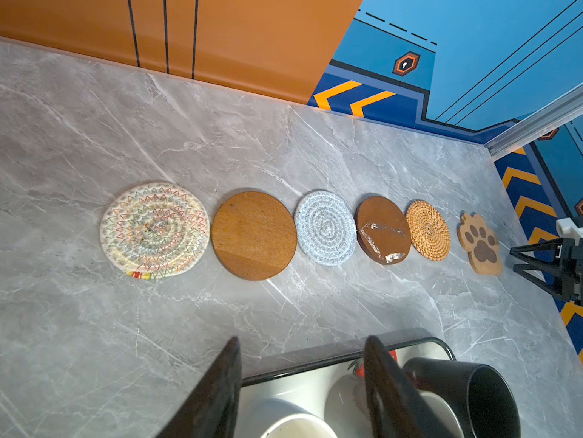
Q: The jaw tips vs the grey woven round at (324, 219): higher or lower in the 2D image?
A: lower
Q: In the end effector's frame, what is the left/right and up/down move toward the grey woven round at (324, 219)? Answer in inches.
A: right: 1.3 inches and down: 3.8 inches
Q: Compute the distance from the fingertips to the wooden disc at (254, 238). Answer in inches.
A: 9.2 inches
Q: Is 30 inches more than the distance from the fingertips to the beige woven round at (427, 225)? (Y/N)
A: Y
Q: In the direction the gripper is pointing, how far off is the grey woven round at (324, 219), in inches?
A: 10.6 inches
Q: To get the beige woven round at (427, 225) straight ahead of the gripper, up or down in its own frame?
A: down
